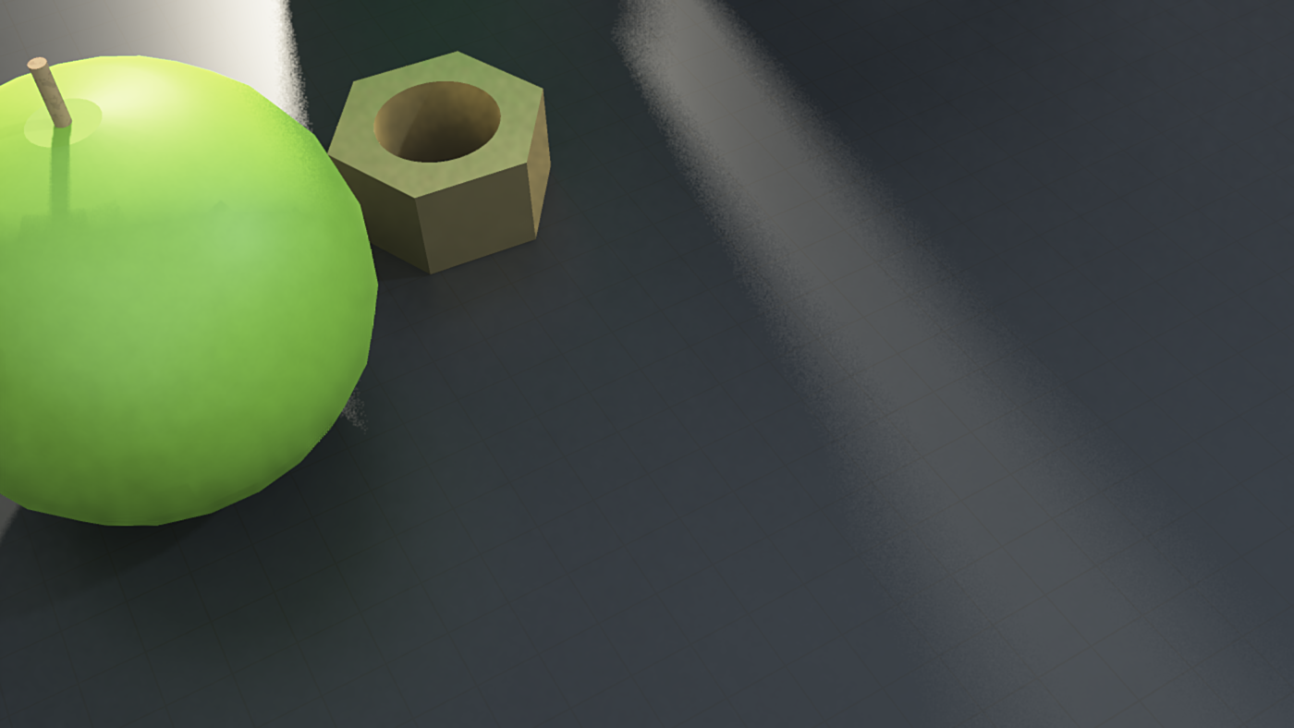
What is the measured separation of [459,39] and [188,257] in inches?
5.71

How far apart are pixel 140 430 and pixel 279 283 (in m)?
0.028

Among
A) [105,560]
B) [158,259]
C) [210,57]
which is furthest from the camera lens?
[210,57]

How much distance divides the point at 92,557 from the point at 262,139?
78mm

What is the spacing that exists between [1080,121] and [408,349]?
0.151 m

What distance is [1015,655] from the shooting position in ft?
0.690

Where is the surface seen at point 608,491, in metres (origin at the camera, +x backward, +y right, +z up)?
(-0.232, -0.007, -0.022)

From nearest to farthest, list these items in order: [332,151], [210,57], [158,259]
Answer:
[158,259] → [332,151] → [210,57]

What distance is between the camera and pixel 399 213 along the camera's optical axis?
0.847ft

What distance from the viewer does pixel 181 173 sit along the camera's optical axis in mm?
189

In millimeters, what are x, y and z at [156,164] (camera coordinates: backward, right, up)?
(-188, -68, 28)

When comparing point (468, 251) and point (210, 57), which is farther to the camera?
point (210, 57)

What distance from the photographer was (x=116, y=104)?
7.65 inches

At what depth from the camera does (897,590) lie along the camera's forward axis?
21.8 centimetres

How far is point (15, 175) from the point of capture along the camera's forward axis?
18.6 centimetres

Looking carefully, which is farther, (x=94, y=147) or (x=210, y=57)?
(x=210, y=57)

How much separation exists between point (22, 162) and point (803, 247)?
143 mm

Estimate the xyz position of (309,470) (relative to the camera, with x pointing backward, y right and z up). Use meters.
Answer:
(-0.236, -0.059, -0.019)

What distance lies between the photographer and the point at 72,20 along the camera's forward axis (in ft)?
1.065

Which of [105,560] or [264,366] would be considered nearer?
[264,366]

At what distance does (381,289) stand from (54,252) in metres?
0.087

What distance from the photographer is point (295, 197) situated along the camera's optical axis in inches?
7.84

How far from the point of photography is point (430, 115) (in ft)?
0.917
